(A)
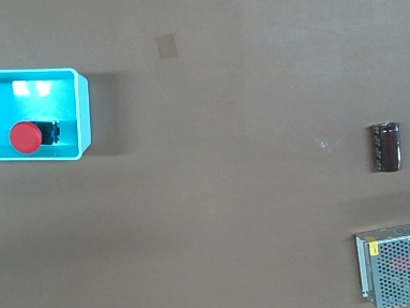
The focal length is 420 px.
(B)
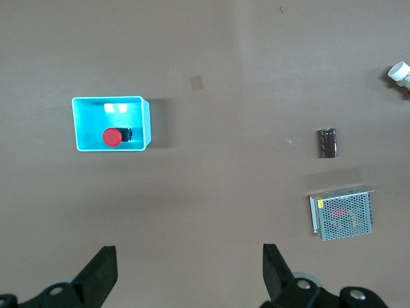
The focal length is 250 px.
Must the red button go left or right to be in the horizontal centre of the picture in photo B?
Right
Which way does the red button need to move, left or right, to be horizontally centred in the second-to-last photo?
Right
